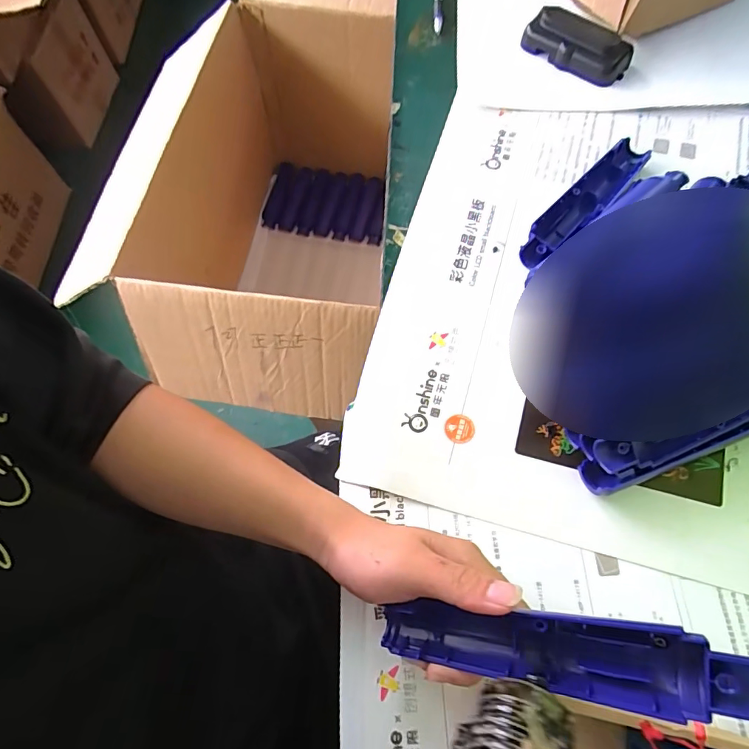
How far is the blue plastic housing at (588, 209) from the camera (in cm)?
40.6
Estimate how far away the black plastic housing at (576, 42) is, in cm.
46.8
